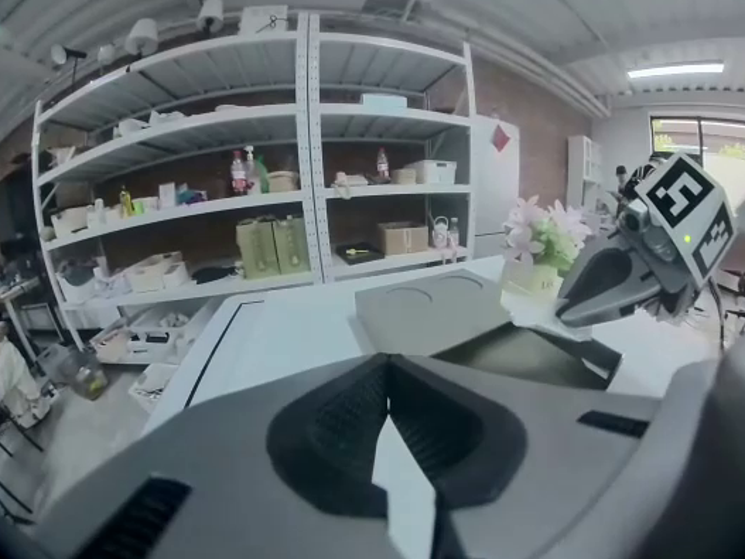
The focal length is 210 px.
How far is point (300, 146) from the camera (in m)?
0.908
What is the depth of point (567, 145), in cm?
246.2
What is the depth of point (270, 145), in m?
1.355
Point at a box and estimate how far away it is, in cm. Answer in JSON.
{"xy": [397, 237], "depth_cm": 126.9}
